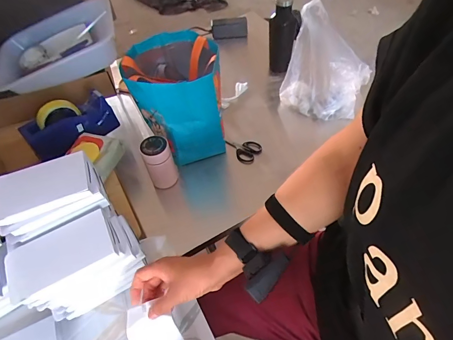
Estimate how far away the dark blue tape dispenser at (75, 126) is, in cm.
74.3
